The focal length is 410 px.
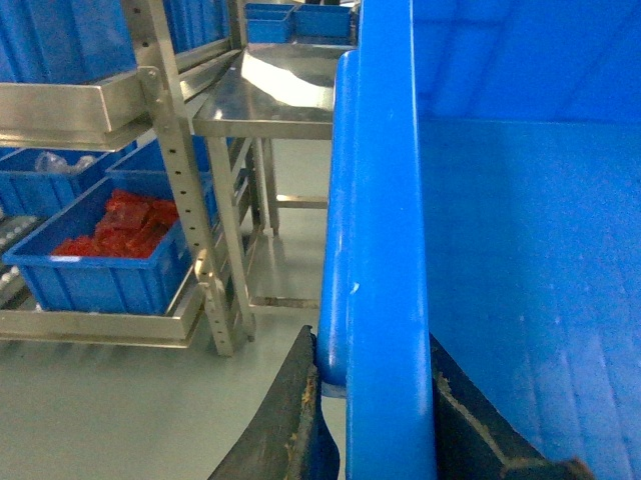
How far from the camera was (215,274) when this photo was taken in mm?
1063

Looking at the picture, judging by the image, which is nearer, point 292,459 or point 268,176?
point 292,459

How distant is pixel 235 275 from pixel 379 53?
108.1 centimetres

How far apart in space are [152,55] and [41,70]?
17.0 centimetres

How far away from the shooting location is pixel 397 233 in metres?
0.083

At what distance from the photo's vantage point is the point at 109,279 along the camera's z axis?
93.5cm

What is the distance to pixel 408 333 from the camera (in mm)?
73

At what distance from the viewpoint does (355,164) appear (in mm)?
91

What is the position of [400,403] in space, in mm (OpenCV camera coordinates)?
(12, 26, 68)

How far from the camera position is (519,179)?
0.277 meters

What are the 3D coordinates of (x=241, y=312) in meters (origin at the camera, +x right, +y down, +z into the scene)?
(-0.270, 0.195, 1.233)

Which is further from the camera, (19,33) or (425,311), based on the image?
(19,33)

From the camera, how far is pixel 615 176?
0.916 ft

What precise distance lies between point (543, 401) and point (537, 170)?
0.501ft

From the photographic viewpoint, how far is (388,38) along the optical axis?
11.0 centimetres

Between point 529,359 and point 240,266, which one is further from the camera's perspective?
point 240,266

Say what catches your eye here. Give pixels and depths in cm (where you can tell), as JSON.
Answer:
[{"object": "steel rack", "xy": [191, 200], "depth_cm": 89.9}, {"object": "steel table", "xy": [271, 100]}, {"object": "blue bin", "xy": [101, 260], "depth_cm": 91.5}]
